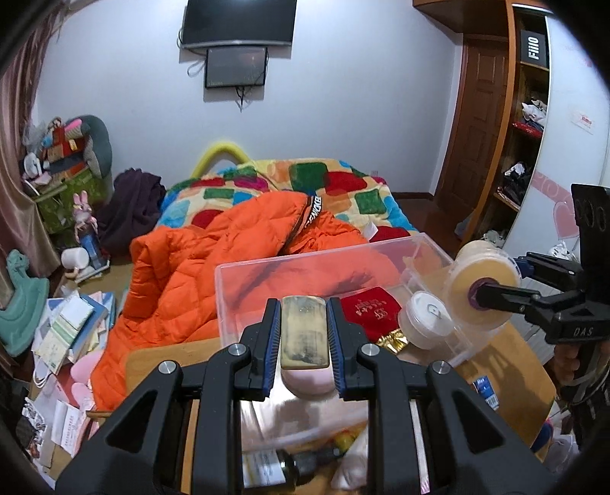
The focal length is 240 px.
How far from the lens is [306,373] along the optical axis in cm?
16.8

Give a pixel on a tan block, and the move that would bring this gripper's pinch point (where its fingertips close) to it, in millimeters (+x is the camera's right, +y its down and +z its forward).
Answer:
(304, 332), offset (0, 9, -19)

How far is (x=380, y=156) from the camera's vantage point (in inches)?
77.31

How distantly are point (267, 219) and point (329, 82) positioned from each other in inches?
63.56

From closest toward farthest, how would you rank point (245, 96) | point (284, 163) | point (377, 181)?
point (377, 181)
point (284, 163)
point (245, 96)

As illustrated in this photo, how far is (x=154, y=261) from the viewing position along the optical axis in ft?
1.087

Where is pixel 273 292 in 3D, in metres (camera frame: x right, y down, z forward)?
(-0.034, 0.050, 0.245)

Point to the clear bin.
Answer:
[427, 248]

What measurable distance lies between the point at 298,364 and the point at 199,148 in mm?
1716

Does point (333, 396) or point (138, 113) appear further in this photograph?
point (138, 113)

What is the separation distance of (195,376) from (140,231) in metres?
0.812

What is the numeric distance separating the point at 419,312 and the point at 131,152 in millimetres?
1858

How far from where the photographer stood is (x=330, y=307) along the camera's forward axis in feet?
0.364

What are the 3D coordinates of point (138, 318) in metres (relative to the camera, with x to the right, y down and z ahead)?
(-0.310, 0.136, 0.339)

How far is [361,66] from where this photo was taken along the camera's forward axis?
1393 mm

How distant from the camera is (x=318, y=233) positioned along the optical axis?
0.419 m

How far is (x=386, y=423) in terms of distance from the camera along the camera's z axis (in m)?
0.046

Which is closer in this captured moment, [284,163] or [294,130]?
[284,163]

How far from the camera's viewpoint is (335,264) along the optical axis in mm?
251
